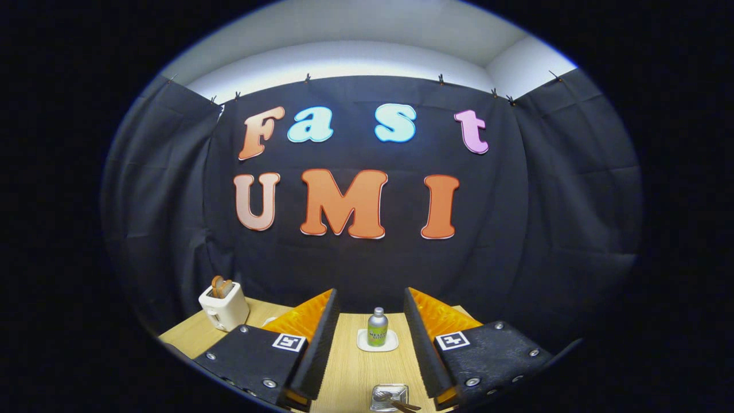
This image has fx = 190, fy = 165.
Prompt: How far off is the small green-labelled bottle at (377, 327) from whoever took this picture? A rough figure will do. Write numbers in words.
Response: Four hundred fifty-one millimetres

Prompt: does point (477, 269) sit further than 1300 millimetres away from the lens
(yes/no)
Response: No

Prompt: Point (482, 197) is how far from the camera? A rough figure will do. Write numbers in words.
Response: Seven hundred forty-five millimetres

